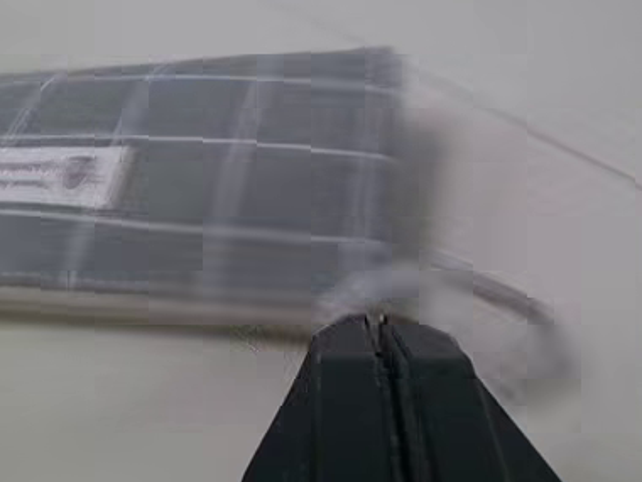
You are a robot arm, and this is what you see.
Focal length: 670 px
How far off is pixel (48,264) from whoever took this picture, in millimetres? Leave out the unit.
180
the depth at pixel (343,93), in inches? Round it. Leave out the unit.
9
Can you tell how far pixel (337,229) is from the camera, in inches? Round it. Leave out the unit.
7
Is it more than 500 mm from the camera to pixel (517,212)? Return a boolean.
false
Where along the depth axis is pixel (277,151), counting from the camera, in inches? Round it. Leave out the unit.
8
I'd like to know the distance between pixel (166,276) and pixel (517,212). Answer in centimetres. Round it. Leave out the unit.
12
